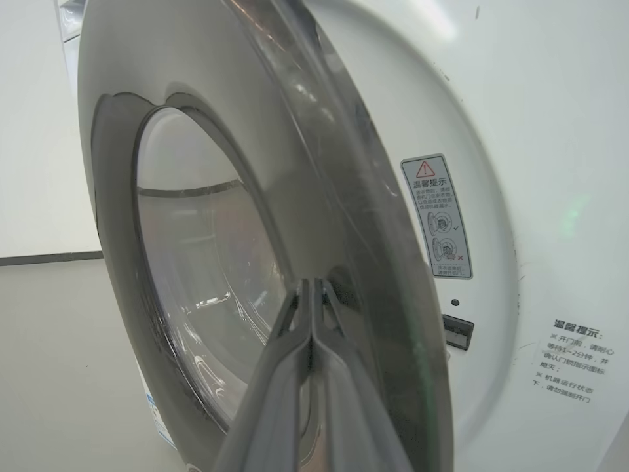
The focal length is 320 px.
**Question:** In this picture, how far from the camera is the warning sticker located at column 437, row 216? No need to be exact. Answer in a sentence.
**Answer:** As far as I can tell, the warning sticker located at column 437, row 216 is 22 cm from the camera.

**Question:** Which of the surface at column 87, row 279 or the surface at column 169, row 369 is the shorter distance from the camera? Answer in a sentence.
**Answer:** Looking at the surface at column 87, row 279 and the surface at column 169, row 369, what sits nearer the lens is the surface at column 169, row 369.

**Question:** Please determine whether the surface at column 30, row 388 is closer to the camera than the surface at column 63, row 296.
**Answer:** yes

